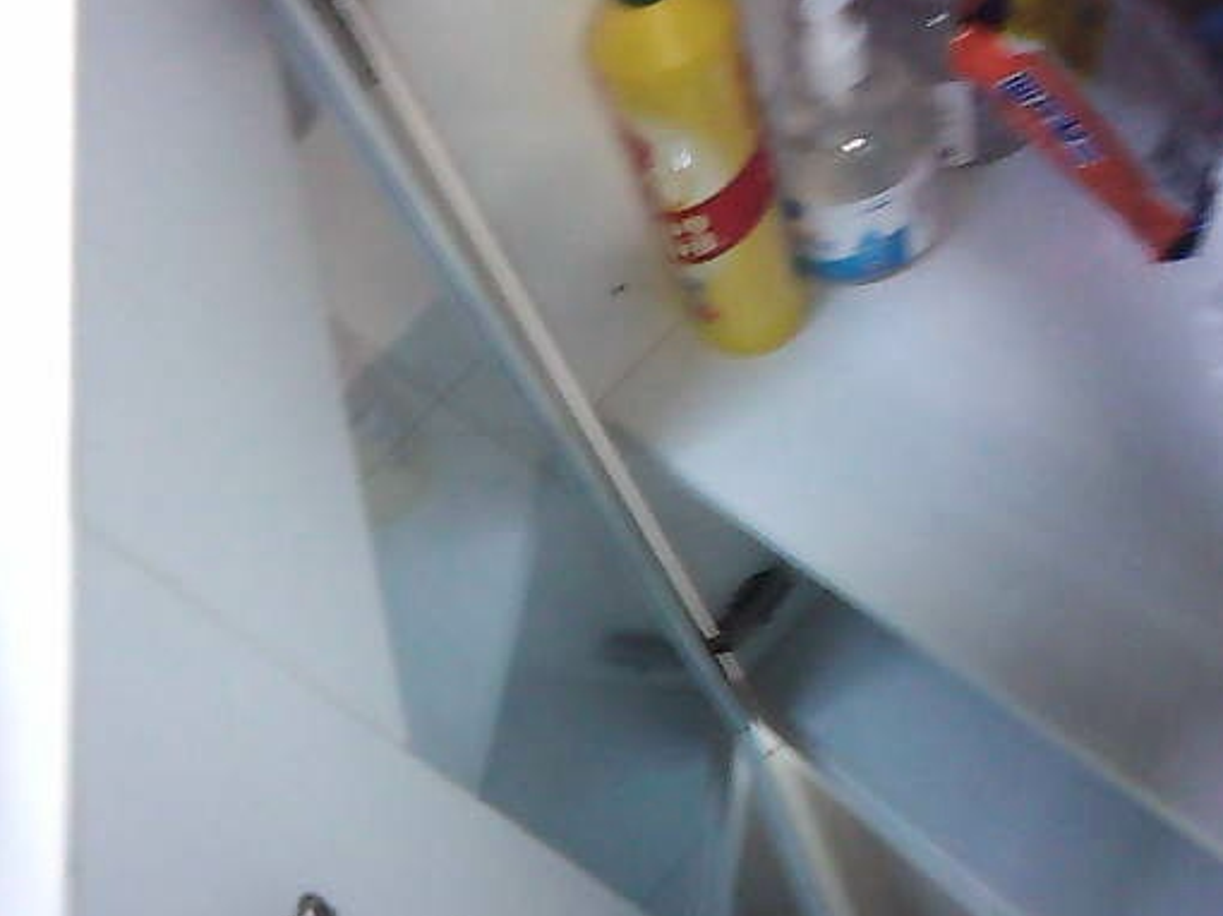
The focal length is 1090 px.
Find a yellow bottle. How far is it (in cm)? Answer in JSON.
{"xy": [696, 159], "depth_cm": 46.3}
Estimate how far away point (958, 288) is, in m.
0.554
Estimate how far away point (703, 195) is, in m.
0.478
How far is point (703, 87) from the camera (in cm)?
43.3
